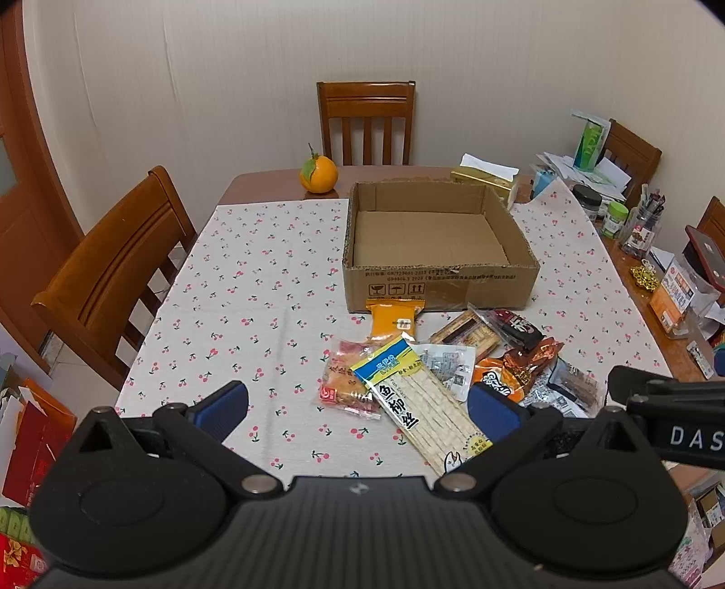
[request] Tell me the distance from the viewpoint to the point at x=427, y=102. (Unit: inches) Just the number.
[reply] 47.8
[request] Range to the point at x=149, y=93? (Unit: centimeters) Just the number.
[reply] 107.9
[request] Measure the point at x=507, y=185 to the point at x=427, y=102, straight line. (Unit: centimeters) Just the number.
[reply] 86.8
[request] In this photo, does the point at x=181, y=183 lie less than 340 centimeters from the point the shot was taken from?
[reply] Yep.
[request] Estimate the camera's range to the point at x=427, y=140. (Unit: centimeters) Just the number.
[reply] 134.0
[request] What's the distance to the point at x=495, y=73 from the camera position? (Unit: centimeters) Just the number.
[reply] 109.1
